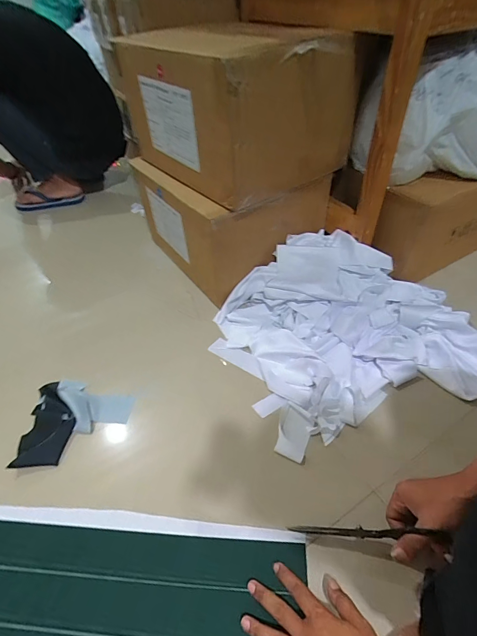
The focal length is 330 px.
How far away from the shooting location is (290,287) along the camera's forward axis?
0.779m

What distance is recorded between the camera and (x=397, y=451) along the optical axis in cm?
59.0

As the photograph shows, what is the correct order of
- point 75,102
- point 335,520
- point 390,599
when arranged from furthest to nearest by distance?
point 75,102, point 335,520, point 390,599

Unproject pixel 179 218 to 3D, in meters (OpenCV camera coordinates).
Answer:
(-0.142, -0.238, 0.798)

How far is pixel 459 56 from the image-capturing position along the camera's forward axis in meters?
0.612

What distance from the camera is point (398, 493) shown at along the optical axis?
479mm

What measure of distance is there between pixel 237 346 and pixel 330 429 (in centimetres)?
26.8

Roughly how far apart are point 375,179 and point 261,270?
0.322m

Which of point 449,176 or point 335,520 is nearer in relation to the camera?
point 335,520

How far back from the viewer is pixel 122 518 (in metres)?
0.536

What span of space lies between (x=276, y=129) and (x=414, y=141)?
274 millimetres

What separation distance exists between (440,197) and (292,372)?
1.609 feet

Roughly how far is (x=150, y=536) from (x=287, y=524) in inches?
8.45

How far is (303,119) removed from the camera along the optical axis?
0.658 meters

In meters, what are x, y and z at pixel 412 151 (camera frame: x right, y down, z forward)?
(0.349, -0.334, 0.669)

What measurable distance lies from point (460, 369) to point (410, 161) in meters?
0.440

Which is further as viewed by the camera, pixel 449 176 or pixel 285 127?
pixel 449 176

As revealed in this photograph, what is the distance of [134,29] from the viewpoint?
818 mm

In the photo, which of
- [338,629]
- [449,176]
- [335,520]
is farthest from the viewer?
[449,176]

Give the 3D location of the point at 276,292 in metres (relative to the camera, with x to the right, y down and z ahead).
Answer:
(0.091, -0.061, 0.797)

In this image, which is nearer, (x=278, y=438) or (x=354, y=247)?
(x=278, y=438)

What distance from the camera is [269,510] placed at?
1.780 ft

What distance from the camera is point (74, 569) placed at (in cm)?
49.3
